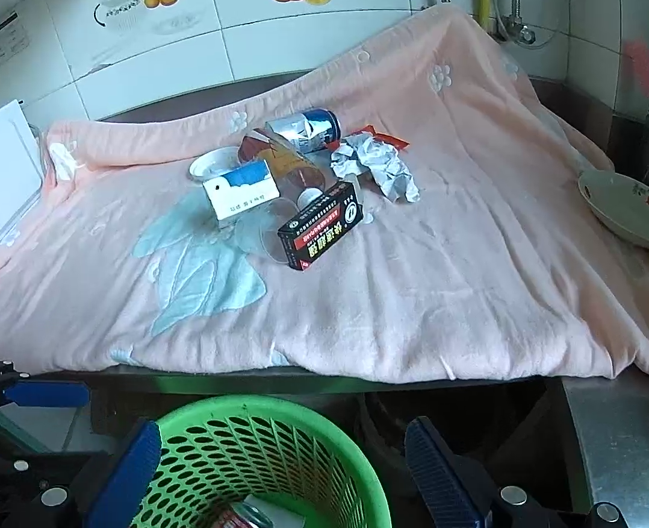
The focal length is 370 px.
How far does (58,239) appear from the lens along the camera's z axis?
0.49 meters

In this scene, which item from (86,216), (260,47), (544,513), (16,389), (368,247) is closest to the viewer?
(544,513)

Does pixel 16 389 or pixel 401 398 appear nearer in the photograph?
pixel 16 389

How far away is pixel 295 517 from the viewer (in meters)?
0.39

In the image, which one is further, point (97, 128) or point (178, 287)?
point (97, 128)

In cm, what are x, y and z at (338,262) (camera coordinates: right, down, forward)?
(1.3, -0.2, 36.5)

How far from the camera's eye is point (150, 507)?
297mm

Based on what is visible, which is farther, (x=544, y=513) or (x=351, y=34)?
(x=351, y=34)

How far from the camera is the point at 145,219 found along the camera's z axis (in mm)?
485

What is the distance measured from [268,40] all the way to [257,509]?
731 millimetres

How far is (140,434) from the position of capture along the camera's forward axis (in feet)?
0.29

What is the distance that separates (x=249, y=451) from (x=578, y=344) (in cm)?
35.4

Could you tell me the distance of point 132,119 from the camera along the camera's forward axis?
638 millimetres

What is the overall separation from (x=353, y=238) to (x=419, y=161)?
8.31 inches

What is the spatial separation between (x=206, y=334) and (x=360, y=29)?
22.48 inches

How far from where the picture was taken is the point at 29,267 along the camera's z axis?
1.434 ft

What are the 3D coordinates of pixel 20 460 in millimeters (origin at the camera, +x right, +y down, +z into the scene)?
(-129, 79, 101)

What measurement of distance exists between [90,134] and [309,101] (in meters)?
0.44

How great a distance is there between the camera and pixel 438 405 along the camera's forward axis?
2.022 ft

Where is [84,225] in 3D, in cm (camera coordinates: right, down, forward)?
(-37.9, -7.6, 50.4)

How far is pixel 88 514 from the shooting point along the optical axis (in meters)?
0.05

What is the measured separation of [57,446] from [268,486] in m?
0.52

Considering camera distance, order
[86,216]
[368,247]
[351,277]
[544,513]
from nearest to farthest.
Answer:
[544,513]
[351,277]
[368,247]
[86,216]
